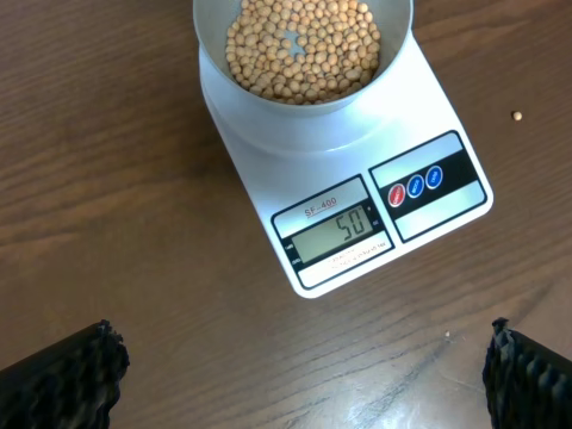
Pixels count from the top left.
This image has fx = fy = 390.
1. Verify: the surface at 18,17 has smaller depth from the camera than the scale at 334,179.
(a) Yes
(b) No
b
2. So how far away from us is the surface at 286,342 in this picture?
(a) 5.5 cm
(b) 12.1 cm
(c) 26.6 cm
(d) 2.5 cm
c
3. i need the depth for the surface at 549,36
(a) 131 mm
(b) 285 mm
b
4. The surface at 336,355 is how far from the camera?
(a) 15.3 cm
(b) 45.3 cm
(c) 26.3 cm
c
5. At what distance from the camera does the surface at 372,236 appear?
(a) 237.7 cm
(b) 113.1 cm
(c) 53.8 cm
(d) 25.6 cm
d
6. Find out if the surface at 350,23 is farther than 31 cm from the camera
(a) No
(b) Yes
a
